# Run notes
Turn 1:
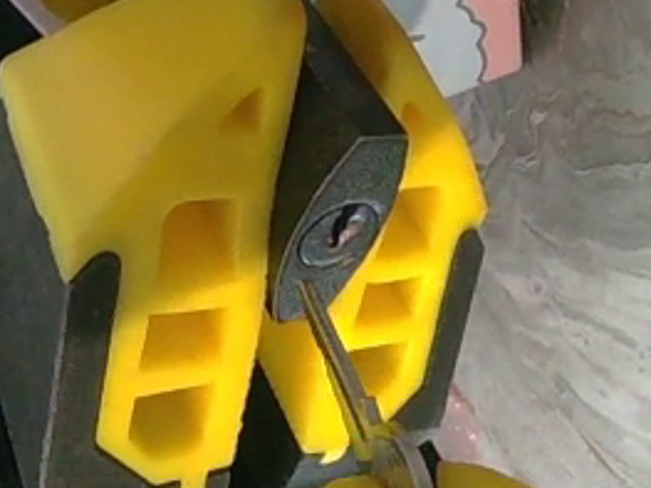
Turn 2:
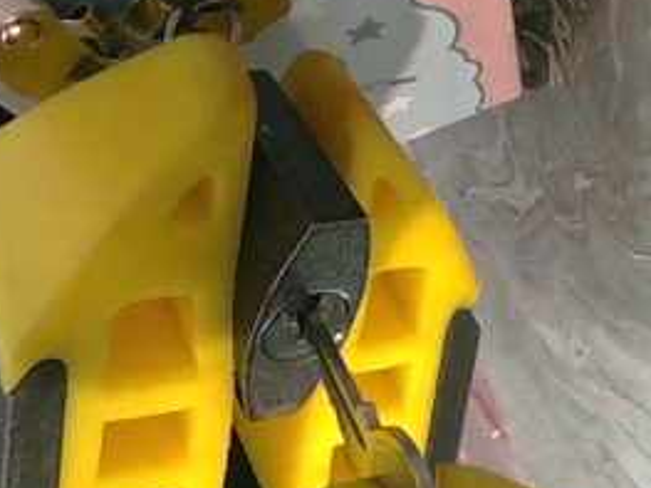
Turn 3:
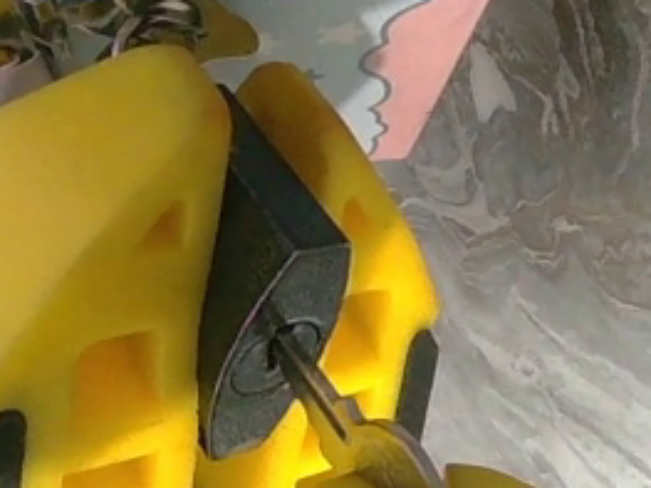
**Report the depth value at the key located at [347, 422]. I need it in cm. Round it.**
9cm

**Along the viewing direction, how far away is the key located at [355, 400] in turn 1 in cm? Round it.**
10cm

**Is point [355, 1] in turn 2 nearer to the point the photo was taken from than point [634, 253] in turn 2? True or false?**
true

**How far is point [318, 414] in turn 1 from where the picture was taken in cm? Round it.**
14cm

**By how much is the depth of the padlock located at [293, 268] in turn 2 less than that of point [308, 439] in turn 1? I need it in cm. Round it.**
3cm

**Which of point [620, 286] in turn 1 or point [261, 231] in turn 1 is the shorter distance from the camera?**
point [261, 231] in turn 1

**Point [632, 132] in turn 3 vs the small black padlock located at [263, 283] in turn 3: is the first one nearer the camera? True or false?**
false

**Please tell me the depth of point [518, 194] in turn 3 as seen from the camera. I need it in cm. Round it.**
21cm

